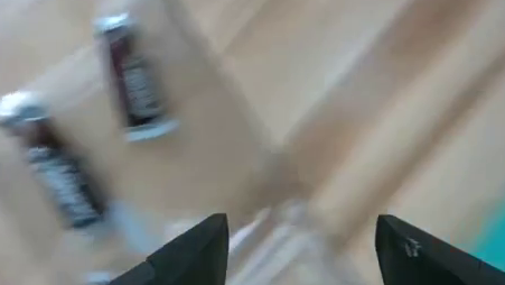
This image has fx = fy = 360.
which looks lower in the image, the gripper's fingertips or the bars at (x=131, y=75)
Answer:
the gripper's fingertips
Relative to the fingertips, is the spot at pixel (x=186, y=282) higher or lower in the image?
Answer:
lower
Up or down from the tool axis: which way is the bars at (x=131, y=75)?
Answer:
up
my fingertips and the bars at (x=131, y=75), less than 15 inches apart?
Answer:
yep
